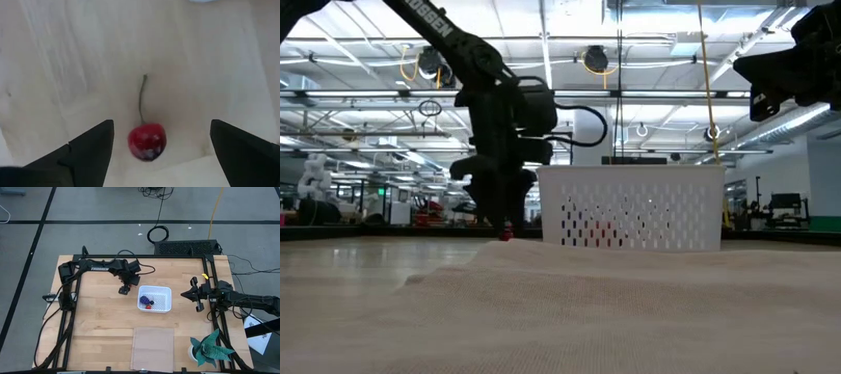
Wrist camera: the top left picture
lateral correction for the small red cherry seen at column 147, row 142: Left: 0.010 metres.
